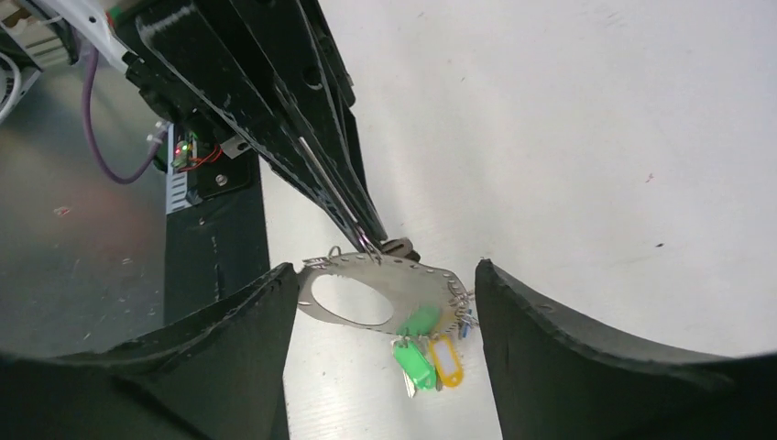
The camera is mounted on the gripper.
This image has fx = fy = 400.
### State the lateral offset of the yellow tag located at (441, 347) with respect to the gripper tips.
For the yellow tag located at (441, 347): 1.9 in right.

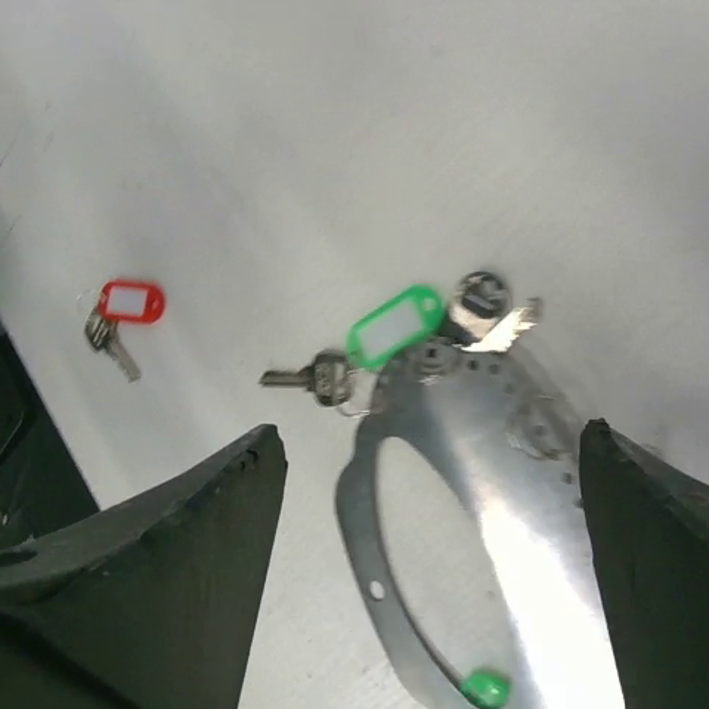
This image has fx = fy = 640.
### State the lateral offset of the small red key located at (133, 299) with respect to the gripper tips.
For the small red key located at (133, 299): 6.5 in left.

